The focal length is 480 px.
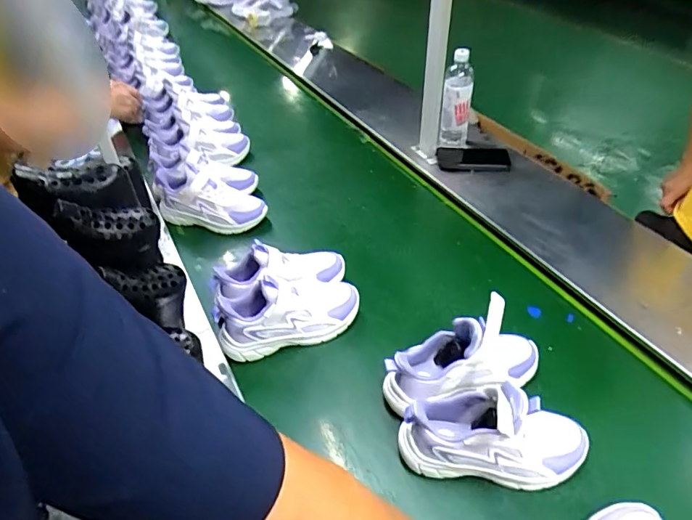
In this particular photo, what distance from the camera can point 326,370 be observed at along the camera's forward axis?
0.76m

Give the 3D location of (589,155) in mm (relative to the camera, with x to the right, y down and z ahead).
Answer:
(1161, -497, 2280)

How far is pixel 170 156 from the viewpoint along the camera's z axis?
3.625ft

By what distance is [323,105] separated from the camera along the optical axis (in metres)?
1.51

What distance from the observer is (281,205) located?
109.3 centimetres

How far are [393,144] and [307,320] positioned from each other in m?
0.65

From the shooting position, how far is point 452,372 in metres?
0.63

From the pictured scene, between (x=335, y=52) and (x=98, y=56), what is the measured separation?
0.89 meters

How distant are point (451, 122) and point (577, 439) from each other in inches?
29.24

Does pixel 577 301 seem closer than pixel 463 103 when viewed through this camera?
Yes

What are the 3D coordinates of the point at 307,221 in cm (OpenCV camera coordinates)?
(-8.5, -8.5, 106.7)

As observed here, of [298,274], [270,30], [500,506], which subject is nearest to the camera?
[500,506]

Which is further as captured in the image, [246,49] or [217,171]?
[246,49]

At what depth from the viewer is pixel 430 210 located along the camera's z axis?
1.03m

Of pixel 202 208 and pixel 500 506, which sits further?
pixel 202 208

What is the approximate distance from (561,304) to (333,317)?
380mm

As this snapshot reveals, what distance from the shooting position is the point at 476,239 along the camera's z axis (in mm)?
947

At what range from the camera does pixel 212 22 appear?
90.75 inches

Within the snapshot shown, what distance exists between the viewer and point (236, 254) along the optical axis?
96.4 centimetres

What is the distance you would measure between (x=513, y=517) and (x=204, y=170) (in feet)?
2.83

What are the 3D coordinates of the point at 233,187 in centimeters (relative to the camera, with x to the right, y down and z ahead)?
(-24.7, -16.1, 105.2)

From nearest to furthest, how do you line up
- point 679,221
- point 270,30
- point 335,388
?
point 335,388 → point 679,221 → point 270,30

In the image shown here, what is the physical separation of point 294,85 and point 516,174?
888 millimetres
